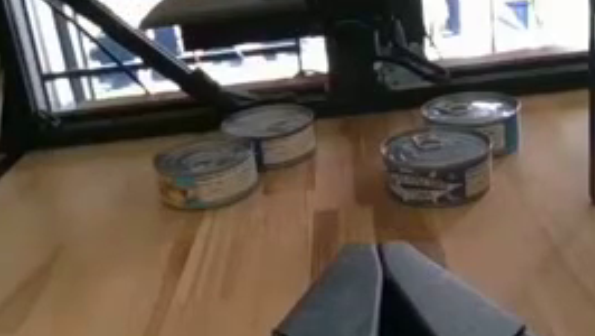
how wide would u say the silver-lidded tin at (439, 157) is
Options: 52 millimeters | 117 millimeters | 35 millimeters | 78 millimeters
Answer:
78 millimeters
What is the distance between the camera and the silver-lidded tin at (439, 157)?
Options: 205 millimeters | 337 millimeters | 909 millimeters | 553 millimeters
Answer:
553 millimeters
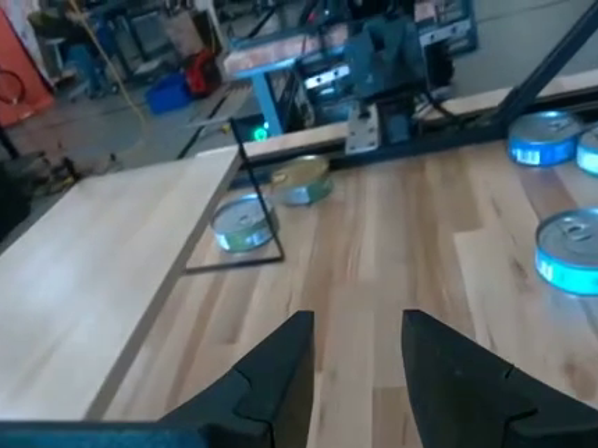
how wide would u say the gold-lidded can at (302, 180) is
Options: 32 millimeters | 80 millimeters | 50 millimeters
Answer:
80 millimeters
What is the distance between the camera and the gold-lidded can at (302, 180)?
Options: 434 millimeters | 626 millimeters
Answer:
626 millimeters
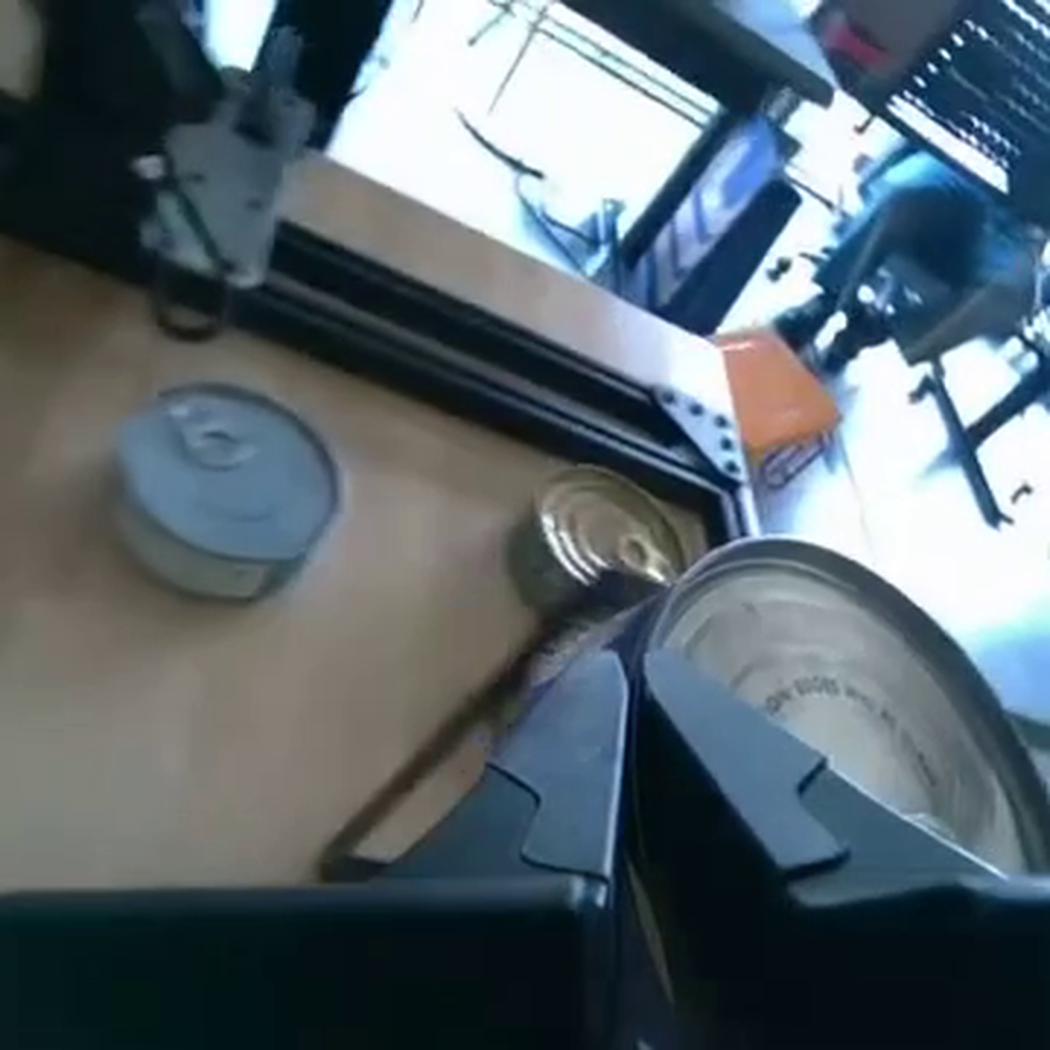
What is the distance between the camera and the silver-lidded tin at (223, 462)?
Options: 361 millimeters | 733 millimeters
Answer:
361 millimeters
